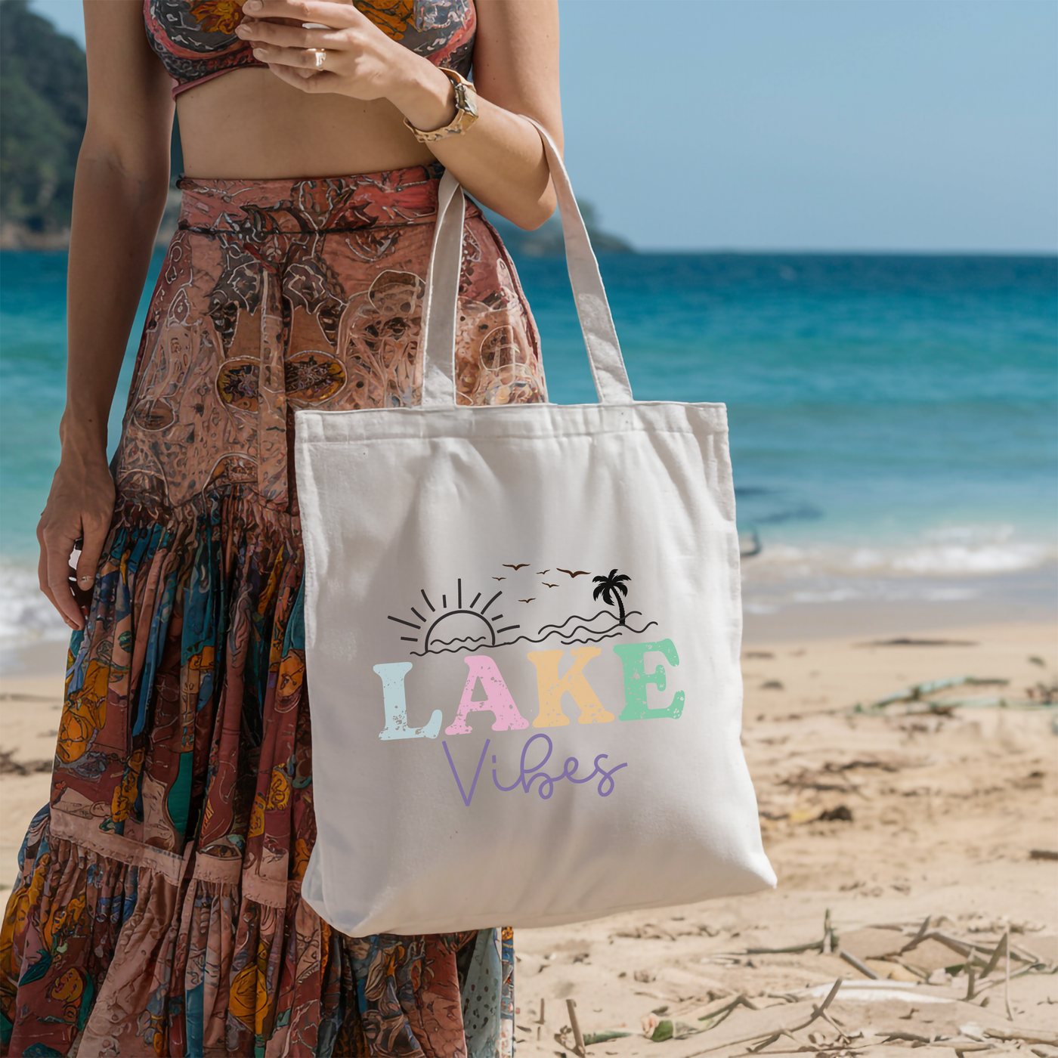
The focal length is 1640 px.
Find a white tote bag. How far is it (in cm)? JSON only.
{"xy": [524, 643], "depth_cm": 137.1}
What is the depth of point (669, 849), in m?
1.398
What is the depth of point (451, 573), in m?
1.369
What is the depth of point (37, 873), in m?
1.547
